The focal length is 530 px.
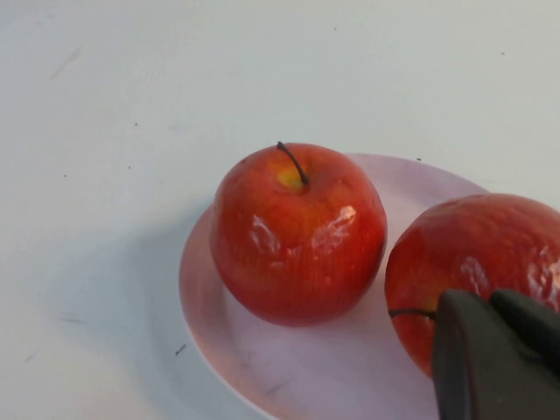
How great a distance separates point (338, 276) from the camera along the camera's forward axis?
0.214 meters

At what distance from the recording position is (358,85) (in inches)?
16.65

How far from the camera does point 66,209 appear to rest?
308 mm

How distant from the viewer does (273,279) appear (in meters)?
0.212

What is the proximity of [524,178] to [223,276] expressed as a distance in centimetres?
21.5

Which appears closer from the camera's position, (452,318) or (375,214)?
(452,318)

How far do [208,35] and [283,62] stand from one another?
0.083 metres

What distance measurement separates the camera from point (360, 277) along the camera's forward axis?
0.223 meters

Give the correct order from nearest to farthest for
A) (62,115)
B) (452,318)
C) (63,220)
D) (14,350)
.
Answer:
1. (452,318)
2. (14,350)
3. (63,220)
4. (62,115)

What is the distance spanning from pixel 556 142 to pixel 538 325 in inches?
12.74

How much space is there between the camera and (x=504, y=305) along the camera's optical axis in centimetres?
10.1

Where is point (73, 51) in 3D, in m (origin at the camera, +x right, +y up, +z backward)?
(-0.172, 0.145, -0.454)

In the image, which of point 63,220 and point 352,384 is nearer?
point 352,384

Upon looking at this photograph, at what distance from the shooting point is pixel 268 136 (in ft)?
1.205

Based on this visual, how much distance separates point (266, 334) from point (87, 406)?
8.1 cm

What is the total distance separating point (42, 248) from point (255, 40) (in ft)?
0.924

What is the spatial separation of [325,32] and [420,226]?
33.7 cm

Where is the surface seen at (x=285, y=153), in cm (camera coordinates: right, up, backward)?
(0.4, 3.0, -23.4)

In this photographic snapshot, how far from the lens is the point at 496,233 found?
7.18 inches

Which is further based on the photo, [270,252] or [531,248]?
[270,252]

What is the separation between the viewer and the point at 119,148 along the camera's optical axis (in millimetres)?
353

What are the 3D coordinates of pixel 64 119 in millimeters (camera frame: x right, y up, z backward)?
(-149, 72, -376)

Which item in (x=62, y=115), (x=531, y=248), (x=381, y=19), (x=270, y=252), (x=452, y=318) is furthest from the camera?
(x=381, y=19)
